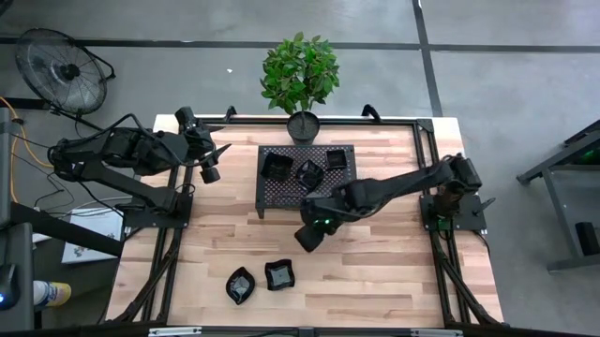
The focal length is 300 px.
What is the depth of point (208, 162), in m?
0.682
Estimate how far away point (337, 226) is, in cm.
74.1
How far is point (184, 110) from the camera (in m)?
0.657
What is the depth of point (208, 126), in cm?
70.3
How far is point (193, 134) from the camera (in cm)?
61.9
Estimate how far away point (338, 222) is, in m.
0.730
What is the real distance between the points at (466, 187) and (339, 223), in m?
0.293
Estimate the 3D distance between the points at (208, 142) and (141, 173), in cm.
15.6
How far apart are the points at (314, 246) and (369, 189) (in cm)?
20.8
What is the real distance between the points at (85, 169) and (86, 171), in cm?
0.5
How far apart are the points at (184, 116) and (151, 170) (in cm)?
13.8
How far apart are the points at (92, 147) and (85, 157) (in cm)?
4.8
